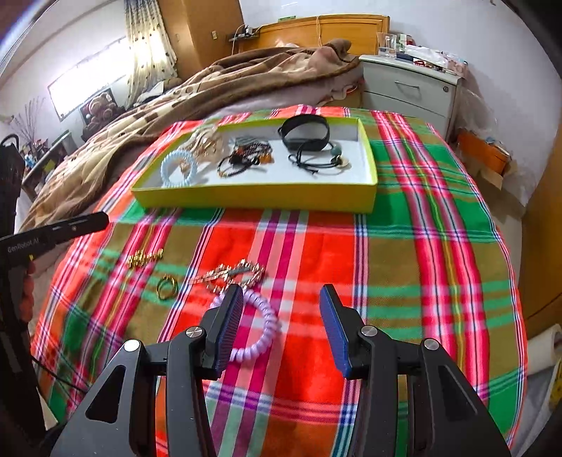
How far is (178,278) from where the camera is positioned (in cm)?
16.9

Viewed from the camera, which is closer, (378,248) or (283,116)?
(378,248)

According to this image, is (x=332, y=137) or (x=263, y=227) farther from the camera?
(x=332, y=137)

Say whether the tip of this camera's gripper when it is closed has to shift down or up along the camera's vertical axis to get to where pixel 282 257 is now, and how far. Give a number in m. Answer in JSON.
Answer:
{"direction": "up", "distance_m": 0.020}

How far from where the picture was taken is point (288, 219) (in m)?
0.191

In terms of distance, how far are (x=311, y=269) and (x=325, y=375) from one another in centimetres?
7.7

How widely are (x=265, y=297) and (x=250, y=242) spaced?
0.170ft

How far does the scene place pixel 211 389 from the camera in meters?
0.109

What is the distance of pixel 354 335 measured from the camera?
7.5 cm

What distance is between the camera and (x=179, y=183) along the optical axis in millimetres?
253

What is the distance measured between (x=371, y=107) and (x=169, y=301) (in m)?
0.953

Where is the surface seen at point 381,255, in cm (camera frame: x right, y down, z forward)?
(7.9, 1.5, 15.4)

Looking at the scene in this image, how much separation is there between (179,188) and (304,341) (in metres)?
0.178

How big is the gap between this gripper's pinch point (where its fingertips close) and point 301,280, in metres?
0.029

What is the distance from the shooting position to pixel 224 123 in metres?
0.373

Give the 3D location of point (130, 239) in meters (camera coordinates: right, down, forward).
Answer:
(-0.174, 0.004, 0.209)

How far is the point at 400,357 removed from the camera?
0.207 ft

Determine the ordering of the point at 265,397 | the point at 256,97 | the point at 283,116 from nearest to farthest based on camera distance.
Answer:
the point at 265,397 → the point at 283,116 → the point at 256,97

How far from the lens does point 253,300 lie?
0.483ft

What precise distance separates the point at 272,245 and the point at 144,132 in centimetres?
66.7

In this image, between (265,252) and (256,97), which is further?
(256,97)

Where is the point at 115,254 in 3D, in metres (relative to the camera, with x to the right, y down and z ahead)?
(-0.192, 0.022, 0.200)

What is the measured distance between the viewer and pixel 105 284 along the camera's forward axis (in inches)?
6.93

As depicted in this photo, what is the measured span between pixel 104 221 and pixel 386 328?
0.814 feet

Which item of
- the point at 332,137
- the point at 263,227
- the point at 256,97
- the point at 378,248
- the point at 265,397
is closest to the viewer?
the point at 265,397

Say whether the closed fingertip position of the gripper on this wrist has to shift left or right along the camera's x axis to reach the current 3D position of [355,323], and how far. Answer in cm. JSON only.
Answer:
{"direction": "right", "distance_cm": 3.1}

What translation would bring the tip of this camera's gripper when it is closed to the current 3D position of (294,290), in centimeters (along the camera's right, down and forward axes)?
(0.9, 0.2, 2.1)
